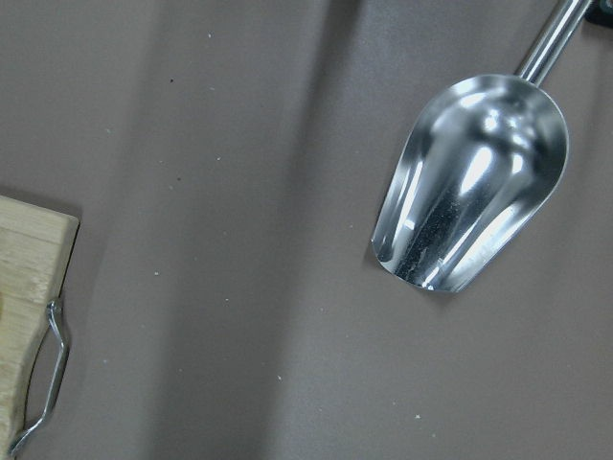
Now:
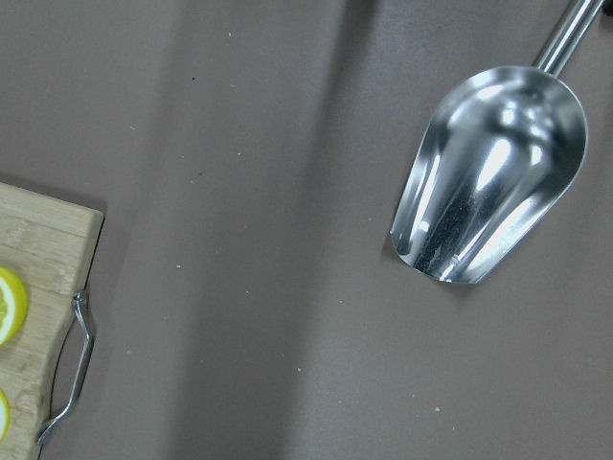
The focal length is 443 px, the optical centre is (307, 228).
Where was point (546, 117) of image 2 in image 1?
[528, 125]
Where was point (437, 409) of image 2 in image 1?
[417, 416]
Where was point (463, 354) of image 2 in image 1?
[444, 361]
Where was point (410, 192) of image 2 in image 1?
[392, 198]
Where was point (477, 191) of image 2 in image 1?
[459, 198]
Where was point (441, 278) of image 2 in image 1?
[422, 285]
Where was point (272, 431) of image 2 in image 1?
[252, 440]
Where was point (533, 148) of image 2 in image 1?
[515, 156]
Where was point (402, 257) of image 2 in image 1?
[384, 264]
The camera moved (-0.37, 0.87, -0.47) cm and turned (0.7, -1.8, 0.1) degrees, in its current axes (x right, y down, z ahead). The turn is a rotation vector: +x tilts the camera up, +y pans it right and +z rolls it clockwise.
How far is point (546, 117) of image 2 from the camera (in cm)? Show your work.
Match in image 1: (528, 125)
Lens distortion: small
Corrected for the turn = (528, 125) rotated by (-0.7, 1.8, -0.1) degrees = (545, 129)
Parallax in y = 129 - 117 = 12 px
Pixels from centre = 129 - 228 = -99 px
Depth = (focal length * move down - pixels from centre * move ahead) / parallax = (443 * 0.87 - (-99) * (-0.47)) / 12 = (385.41 - 46.53) / 12 = 338.88 / 12 = 28.2 cm
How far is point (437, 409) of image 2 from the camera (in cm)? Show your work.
Match in image 1: (417, 416)
Lens distortion: small
Corrected for the turn = (417, 416) rotated by (-0.7, 1.8, -0.1) degrees = (433, 424)
Parallax in y = 424 - 409 = 15 px
Pixels from centre = 424 - 228 = 196 px
Depth = (focal length * move down - pixels from centre * move ahead) / parallax = (443 * 0.87 - 196 * (-0.47)) / 15 = (385.41 - (-92.12)) / 15 = 477.53 / 15 = 31.8 cm
